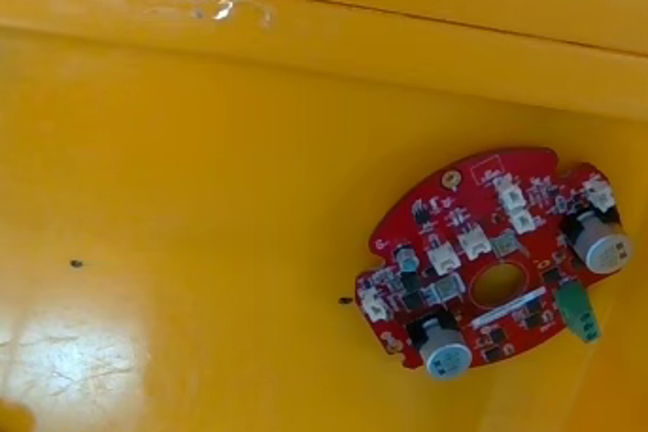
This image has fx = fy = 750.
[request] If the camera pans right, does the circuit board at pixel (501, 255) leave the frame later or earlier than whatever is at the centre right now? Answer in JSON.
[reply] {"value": "later"}
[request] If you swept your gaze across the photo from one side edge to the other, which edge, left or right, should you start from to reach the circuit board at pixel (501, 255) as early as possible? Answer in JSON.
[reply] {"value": "right"}
